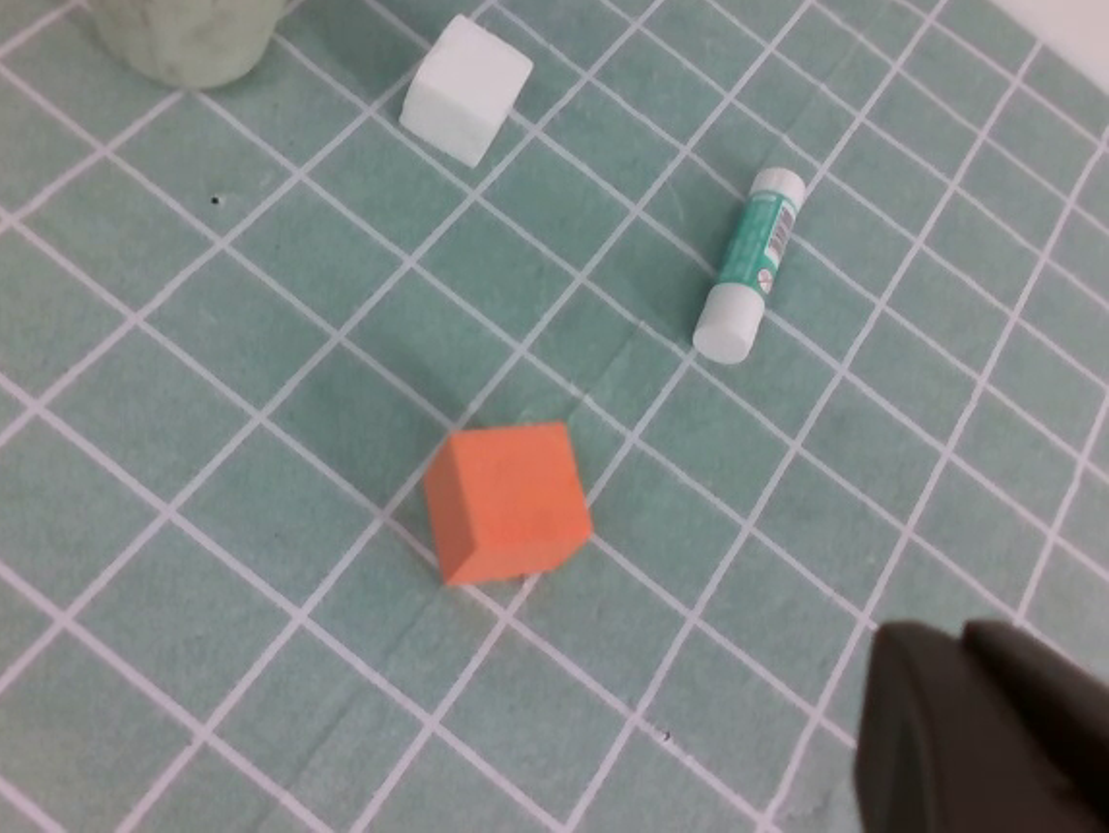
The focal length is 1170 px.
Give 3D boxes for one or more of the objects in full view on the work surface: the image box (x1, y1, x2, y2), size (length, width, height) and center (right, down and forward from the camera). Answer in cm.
orange cube: [424, 422, 592, 585]; [3.8, 3.8, 3.9]; [-1.7, 2.9, 35.2] cm
white cube: [401, 15, 532, 167]; [3.4, 3.4, 3.1]; [-3.3, -11.5, 41.9] cm
green glue stick: [693, 169, 807, 364]; [8.4, 2.1, 2.2]; [7.1, -5.6, 44.1] cm

